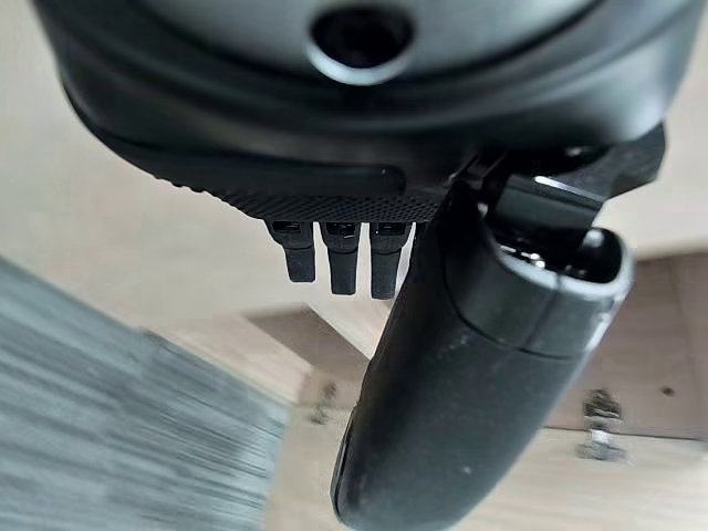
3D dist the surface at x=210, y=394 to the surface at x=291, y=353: 0.194 m.
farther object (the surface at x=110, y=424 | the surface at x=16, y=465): The surface at x=110, y=424.
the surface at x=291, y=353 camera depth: 0.830 m.
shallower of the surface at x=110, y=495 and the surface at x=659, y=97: The surface at x=659, y=97.
